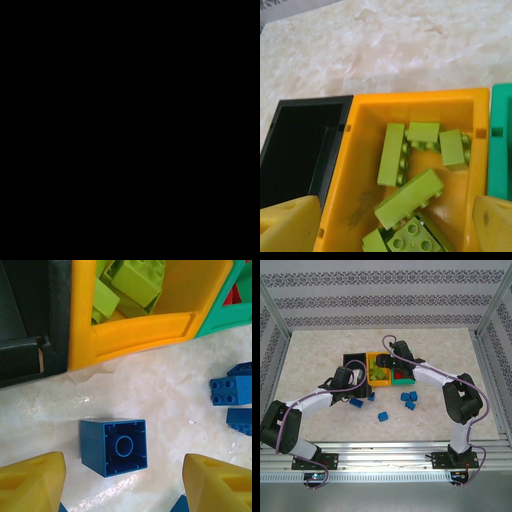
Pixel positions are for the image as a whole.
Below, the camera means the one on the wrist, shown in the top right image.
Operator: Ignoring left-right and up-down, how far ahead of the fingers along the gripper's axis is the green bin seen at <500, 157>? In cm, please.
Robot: Close to 3.4 cm.
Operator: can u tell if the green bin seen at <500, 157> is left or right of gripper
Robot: That's right.
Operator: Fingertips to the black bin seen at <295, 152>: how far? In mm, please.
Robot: Estimated at 219 mm.
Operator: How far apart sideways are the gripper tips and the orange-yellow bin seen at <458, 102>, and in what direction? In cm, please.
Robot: Probably 4.6 cm to the right.
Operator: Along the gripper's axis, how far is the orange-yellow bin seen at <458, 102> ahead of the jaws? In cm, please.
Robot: 7.6 cm in the pointing direction.
